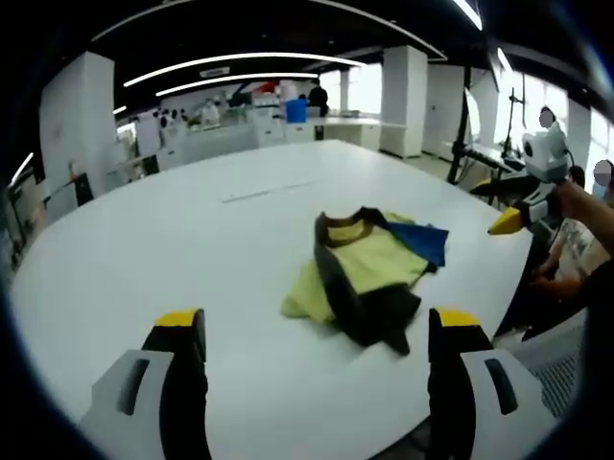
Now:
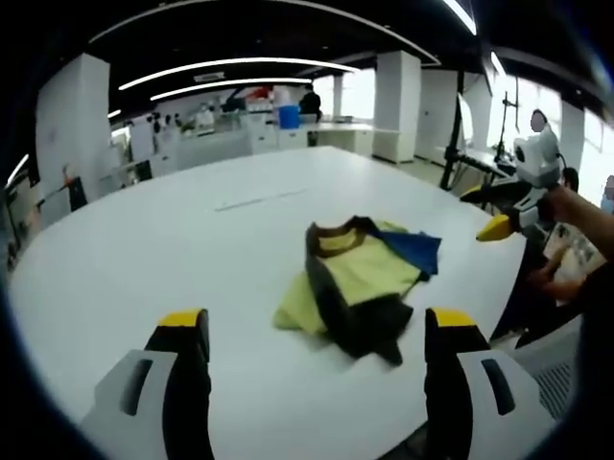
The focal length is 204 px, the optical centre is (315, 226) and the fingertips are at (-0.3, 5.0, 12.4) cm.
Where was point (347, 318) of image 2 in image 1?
[355, 306]
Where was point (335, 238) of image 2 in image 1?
[343, 228]
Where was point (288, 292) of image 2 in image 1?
[296, 281]
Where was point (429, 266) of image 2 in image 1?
[436, 258]
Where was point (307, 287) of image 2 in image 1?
[316, 276]
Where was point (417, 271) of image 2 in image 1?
[425, 262]
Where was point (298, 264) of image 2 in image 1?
[307, 253]
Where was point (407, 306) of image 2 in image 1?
[415, 296]
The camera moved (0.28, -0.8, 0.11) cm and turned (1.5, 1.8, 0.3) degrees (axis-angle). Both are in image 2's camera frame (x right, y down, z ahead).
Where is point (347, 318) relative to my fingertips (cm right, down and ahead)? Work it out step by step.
In image 1: (355, 306)
Lens distortion: small
Corrected for the turn = (355, 306) rotated by (-1.5, -1.8, -0.3) degrees = (349, 312)
Disparity in y = 312 − 318 = -6 px, too small to triangulate
Depth ≈ 18.8 cm
Right of the camera ≈ 3.2 cm
Down from the camera ≈ 9.2 cm
Offset = (right, down, depth) − fingertips = (3.2, 9.2, 18.8) − (-0.3, 5.0, 12.4) = (3.5, 4.2, 6.4) cm
If I closed now, would that point be between the fingertips? no
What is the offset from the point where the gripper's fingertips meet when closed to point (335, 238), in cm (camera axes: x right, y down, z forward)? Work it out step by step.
In image 1: (343, 228)
Lens distortion: small
Corrected for the turn = (343, 228) rotated by (-1.5, -1.8, -0.3) degrees = (337, 233)
Disparity in y = 233 − 238 = -5 px, too small to triangulate
Depth ≈ 34.8 cm
Right of the camera = (x − centre x) × depth ÷ focal length = (335 − 315) × 34.8 ÷ 204 = 3.4 cm
Down from the camera = (y − centre y) × depth ÷ focal length = (238 − 226) × 34.8 ÷ 204 = 2.0 cm
Offset = (right, down, depth) − fingertips = (3.4, 2.0, 34.8) − (-0.3, 5.0, 12.4) = (3.7, -3.0, 22.4) cm
If I closed now, would that point be between the fingertips? no
